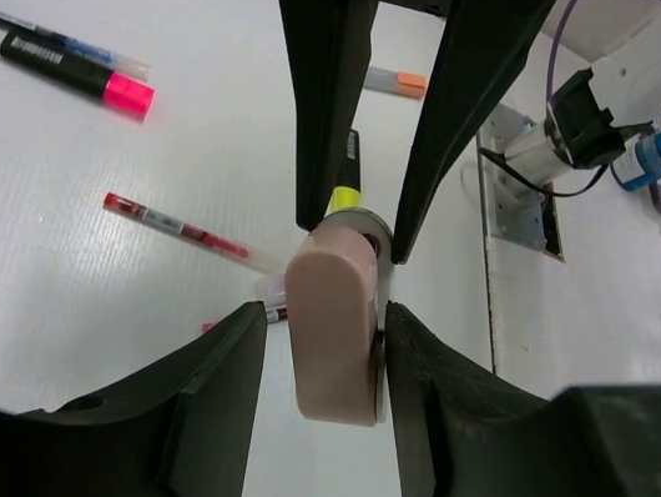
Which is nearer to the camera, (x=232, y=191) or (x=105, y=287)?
(x=105, y=287)

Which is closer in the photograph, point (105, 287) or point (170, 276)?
point (105, 287)

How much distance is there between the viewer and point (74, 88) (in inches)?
14.97

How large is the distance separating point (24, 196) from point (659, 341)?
2.408 feet

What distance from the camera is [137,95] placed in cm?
39.0

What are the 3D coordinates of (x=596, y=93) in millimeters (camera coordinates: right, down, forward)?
(251, -146, 452)

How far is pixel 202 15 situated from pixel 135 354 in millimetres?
321

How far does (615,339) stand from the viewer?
59.3 centimetres

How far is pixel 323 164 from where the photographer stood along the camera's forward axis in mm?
134

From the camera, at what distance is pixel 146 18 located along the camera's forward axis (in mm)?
436

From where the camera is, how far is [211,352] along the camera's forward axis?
103mm

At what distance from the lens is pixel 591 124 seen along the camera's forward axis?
0.465m

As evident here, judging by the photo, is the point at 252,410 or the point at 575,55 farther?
the point at 575,55

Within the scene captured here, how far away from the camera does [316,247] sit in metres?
0.121

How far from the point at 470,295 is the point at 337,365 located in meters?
0.405

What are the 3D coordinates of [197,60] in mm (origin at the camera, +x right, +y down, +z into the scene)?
(-120, -170, 445)

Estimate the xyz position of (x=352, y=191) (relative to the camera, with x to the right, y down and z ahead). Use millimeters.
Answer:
(21, -53, 460)

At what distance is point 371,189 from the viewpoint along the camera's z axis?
1.614 ft

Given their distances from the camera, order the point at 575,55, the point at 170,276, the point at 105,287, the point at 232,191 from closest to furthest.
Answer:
the point at 105,287
the point at 170,276
the point at 232,191
the point at 575,55

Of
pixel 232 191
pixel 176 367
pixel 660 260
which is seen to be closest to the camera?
pixel 176 367

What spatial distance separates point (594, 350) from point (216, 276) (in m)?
0.452

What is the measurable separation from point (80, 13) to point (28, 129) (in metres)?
0.120

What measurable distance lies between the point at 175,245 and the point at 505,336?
1.124 feet
